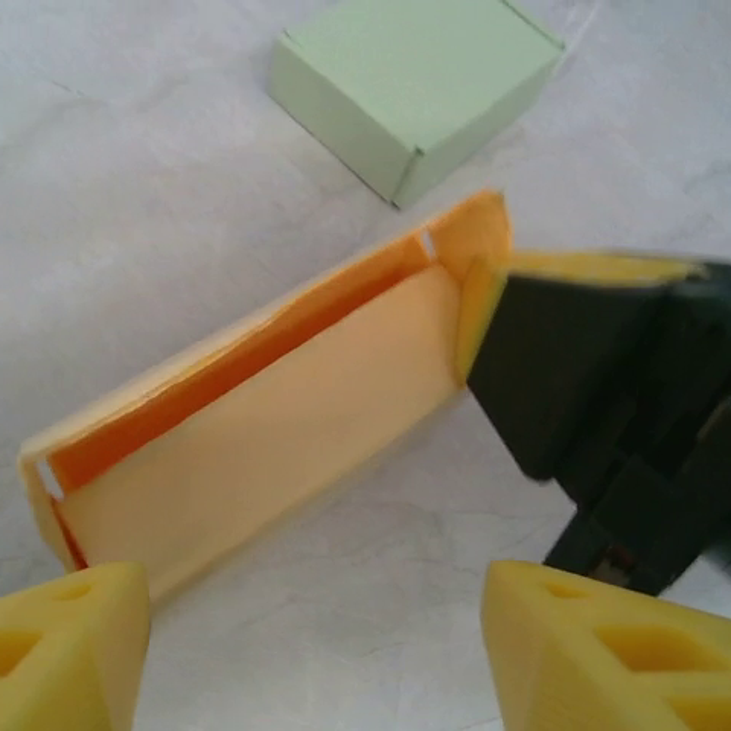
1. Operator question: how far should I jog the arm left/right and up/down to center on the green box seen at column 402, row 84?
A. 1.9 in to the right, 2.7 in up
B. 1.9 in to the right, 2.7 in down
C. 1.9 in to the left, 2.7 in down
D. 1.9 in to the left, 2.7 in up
A. 1.9 in to the right, 2.7 in up
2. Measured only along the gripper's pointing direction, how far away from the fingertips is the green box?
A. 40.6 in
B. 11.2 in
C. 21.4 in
B. 11.2 in
